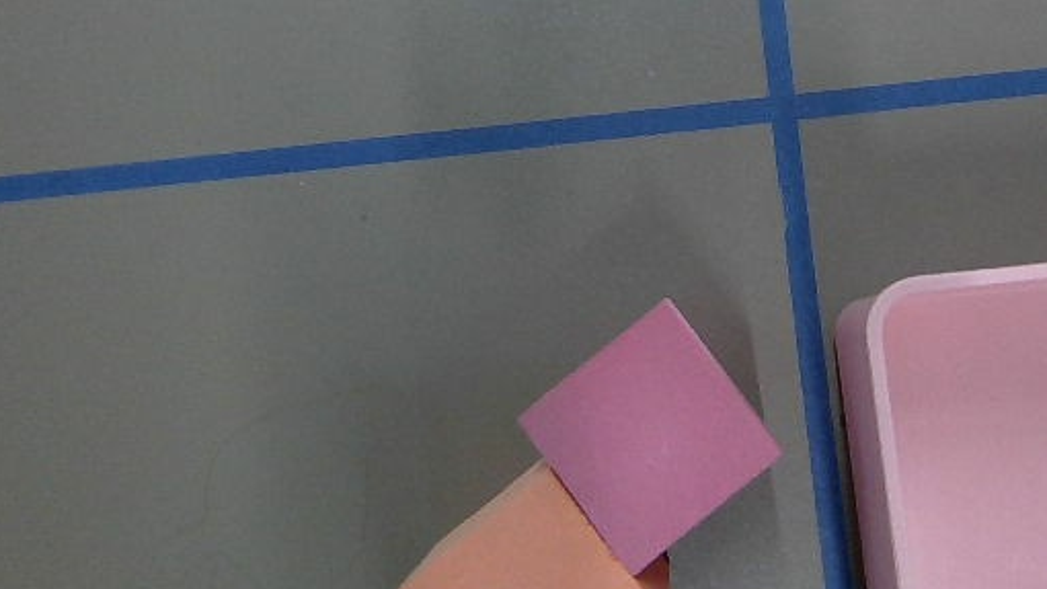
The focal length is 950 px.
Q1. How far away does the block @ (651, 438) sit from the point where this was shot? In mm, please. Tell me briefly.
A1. Measured from the camera, the block @ (651, 438) is 297 mm away.

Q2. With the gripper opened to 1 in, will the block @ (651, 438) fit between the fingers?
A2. nope

